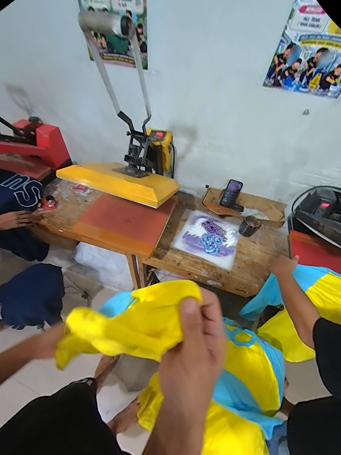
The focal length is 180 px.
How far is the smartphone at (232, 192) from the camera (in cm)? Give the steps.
Edges: (236, 180), (225, 207)
True size across the line of sight ≈ 17.6 cm
Size in the image = √((236 − 225)² + (207 − 180)²) = 29 px
Distance from the camera = focal length × true size ÷ size in the image = 180 × 17.6 ÷ 29 = 109.2 cm
